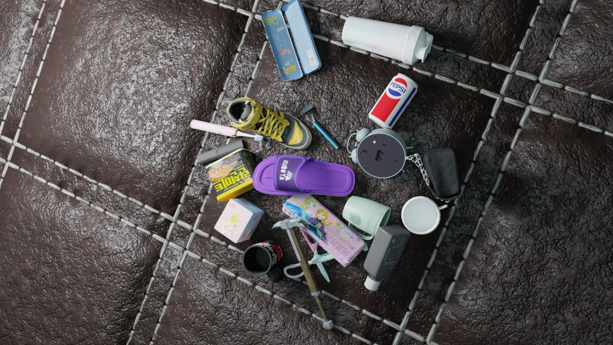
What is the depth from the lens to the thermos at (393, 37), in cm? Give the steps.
Opposite edges: (343, 27), (430, 49)
Physical span across the line of sight ≈ 23.0 cm
Span in pixels = √((430 - 343)² + (49 - 27)²) = 90 px
Focal length ≈ 440 px
Distance = focal length × physical span / span in pixels = 440 × 23.0 / 90 = 112.4 cm
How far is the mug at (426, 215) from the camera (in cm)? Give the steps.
Opposite edges: (402, 208), (439, 222)
Physical span across the line of sight ≈ 10.0 cm
Span in pixels = √((439 - 402)² + (222 - 208)²) = 40 px
Distance = focal length × physical span / span in pixels = 440 × 10.0 / 40 = 110.0 cm
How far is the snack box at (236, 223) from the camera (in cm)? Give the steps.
Opposite edges: (249, 201), (228, 239)
Physical span across the line of sight ≈ 11.7 cm
Span in pixels = √((249 - 228)² + (239 - 201)²) = 43 px
Distance = focal length × physical span / span in pixels = 440 × 11.7 / 43 = 119.7 cm
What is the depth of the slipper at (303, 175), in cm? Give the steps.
Opposite edges: (252, 174), (355, 176)
Physical span across the line of sight ≈ 26.3 cm
Span in pixels = √((355 - 252)² + (176 - 174)²) = 103 px
Distance = focal length × physical span / span in pixels = 440 × 26.3 / 103 = 112.3 cm
